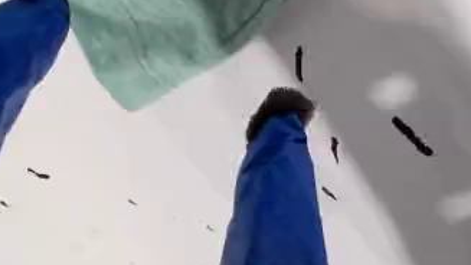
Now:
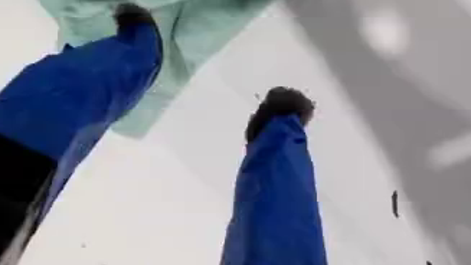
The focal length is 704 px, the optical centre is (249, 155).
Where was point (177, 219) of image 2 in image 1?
[50, 90]
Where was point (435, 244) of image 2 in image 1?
[337, 118]
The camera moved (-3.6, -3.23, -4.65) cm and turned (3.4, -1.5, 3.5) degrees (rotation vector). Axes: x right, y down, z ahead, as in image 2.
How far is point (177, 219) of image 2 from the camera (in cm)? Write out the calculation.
In image 1: (50, 90)
Lens distortion: small
Without the rotation = (50, 90) rotated by (-3.4, 1.5, -3.5) degrees = (68, 144)
Shift in x = 68 - 177 = -109 px
Pixels from centre = 68 - 249 = -181 px
Depth = (focal length × move right - pixels from centre × move ahead) / shift = (704 × (-3.6) - (-181) × (-4.65)) / (-109) = (-2534.4 - 841.65) / (-109) = -3376.05 / (-109) = 31.0 cm
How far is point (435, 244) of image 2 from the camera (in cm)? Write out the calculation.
In image 1: (337, 118)
Lens distortion: small
Without the rotation = (337, 118) rotated by (-3.4, 1.5, -3.5) degrees = (354, 154)
Shift in y = 154 - 244 = -90 px
Pixels from centre = 154 - 155 = -1 px
Depth = (focal length × move down - pixels from centre × move ahead) / shift = (704 × (-3.23) - (-1) × (-4.65)) / (-90) = (-2273.92 - 4.65) / (-90) = -2278.57 / (-90) = 25.3 cm
